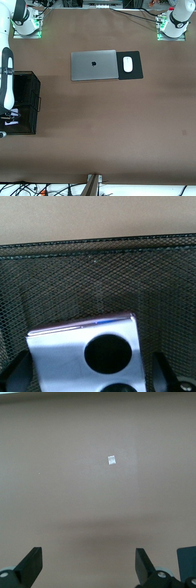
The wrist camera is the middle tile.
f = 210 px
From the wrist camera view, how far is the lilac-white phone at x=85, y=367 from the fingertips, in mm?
26 mm in a straight line.
